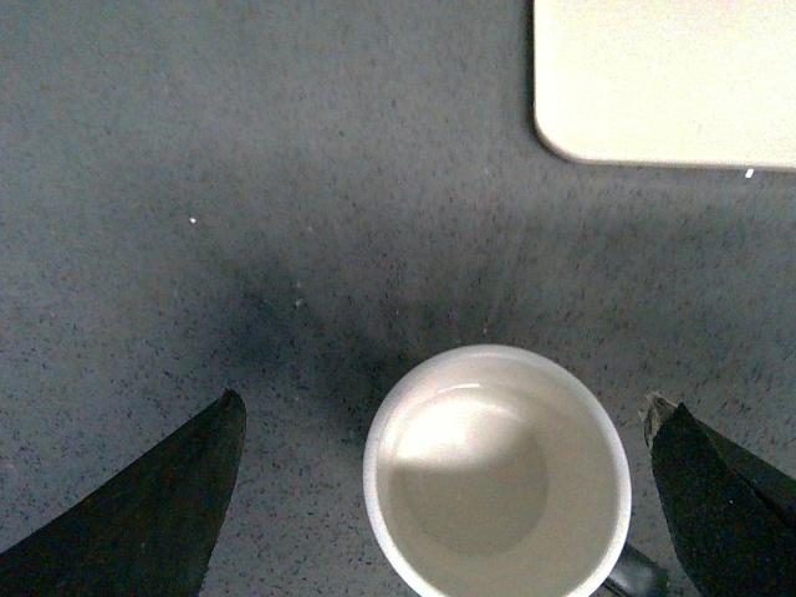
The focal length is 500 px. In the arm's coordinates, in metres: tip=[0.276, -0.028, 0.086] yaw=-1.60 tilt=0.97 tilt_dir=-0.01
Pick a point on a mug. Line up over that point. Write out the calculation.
Mug: at (495, 475)
Where the gripper would land: (419, 488)
Error right in the picture: about 0.038 m
Error up in the picture: about 0.006 m
Picture right, in the arm's axes = (cos(yaw), sin(yaw)) = (cos(-1.60), sin(-1.60)) = (-0.029, -1.000)
Picture up, in the arm's axes = (-sin(yaw), cos(yaw)) = (1.000, -0.029)
Move = error right * picture right + error up * picture up = 0.038 * (-0.029, -1.000) + 0.006 * (1.000, -0.029) = (0.005, -0.038) m
Target = tip + move = (0.276, -0.028) + (0.005, -0.038) = (0.281, -0.066) m
Distance to move = sqrt(0.005^2 + (-0.038)^2) = 0.038 m
Lined up to begin with (within 0.02 m)? 0.038 >= 0.02, so no
